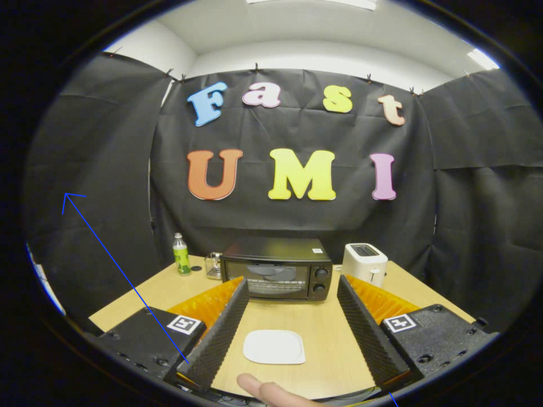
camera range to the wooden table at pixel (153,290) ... 20.4 inches
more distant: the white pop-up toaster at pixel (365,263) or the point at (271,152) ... The point at (271,152)
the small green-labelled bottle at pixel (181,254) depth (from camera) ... 25.9 inches
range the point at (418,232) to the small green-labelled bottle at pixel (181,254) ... 50.2 inches
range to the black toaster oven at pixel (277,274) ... 19.9 inches
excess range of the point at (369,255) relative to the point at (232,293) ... 17.2 inches
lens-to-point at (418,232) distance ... 33.8 inches
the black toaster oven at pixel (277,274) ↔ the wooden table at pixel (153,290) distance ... 19.6 inches
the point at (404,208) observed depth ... 35.0 inches
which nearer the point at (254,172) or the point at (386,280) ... The point at (386,280)
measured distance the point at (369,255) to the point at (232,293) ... 23.0 inches
